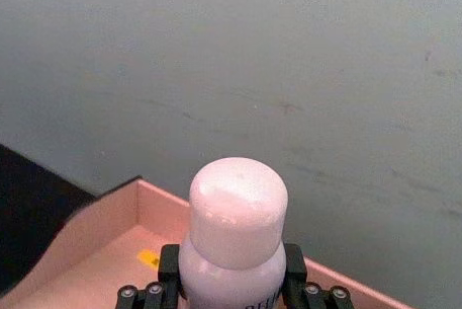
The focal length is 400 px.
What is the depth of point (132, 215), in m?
0.411
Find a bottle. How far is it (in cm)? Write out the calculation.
Position in the image: (231, 254)
Edges: (179, 251), (284, 254)
Apparent span = √((284 − 179)² + (254 − 251)²) = 105 px
Physical span ≈ 3.8 cm
Distance = focal length × physical span ÷ apparent span = 400 × 3.8 ÷ 105 = 14.5 cm
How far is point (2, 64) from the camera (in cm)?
66.1
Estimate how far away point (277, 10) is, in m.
0.357
